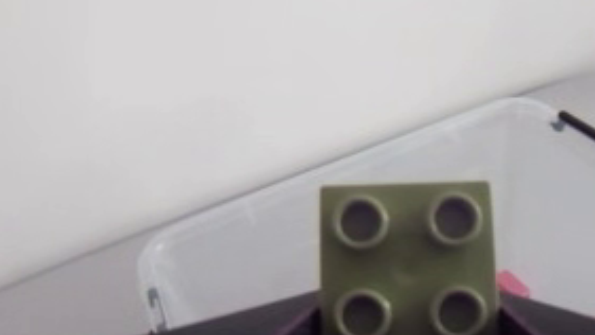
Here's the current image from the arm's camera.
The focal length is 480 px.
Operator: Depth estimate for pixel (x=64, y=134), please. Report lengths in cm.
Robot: 47.2
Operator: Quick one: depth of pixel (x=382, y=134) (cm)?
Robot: 62.8
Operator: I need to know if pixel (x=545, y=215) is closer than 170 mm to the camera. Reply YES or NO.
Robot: NO
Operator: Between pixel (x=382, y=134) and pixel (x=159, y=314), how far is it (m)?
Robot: 0.455
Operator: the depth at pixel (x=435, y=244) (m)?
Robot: 0.072
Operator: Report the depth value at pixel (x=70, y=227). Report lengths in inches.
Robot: 20.7
